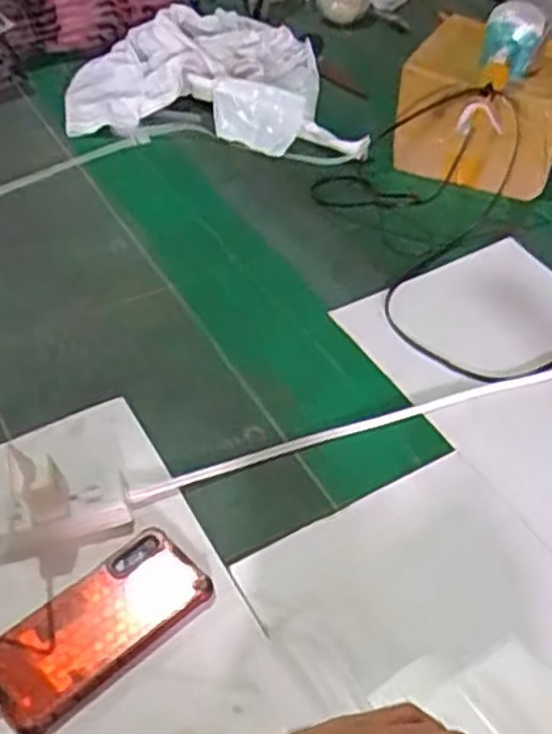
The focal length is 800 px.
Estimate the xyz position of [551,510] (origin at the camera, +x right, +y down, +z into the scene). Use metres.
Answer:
(0.231, 0.120, 0.654)

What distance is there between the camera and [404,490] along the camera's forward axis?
692 millimetres

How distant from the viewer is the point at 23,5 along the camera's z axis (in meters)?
1.274

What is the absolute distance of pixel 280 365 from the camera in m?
0.802

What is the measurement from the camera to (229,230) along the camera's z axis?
961 millimetres

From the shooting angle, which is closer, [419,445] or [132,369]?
[419,445]

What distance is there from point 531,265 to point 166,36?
2.251 ft

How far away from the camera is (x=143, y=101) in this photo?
118.6cm

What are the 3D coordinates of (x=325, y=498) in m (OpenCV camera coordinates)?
(0.043, 0.113, 0.690)

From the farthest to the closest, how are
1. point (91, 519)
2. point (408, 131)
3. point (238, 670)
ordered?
point (408, 131), point (91, 519), point (238, 670)

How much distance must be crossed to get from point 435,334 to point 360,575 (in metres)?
0.298

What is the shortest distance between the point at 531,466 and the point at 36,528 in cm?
41.8

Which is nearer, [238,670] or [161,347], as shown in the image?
[238,670]

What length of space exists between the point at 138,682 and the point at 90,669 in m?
0.036

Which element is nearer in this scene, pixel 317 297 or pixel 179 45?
pixel 317 297

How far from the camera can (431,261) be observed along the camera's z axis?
915 millimetres

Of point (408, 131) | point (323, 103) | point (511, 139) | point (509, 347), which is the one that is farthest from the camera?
point (323, 103)

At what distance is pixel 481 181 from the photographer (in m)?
1.009

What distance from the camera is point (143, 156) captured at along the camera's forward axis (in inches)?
43.83

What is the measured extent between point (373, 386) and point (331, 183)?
0.371 meters

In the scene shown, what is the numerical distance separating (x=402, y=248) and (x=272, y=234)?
0.512ft

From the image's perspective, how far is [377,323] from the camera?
33.29 inches

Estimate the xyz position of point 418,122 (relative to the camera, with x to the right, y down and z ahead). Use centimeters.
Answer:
(18.4, -31.3, 102.1)
